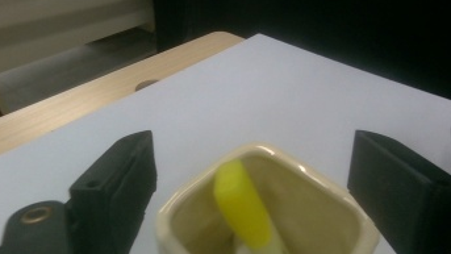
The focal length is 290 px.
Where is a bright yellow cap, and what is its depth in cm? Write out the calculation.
Position in the image: (237, 198)
Edge pixels: (220, 165), (261, 245)
Size in the image = √((261 - 220)² + (245 - 165)²) = 90 px
Real size ≈ 4.4 cm
Depth = focal length · real size / size in the image = 290 · 4.4 / 90 = 14.2 cm
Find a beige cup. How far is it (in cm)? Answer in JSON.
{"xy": [326, 229], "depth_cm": 15.5}
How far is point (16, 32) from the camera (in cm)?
119.0
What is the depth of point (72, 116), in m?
0.378
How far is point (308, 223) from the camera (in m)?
0.165
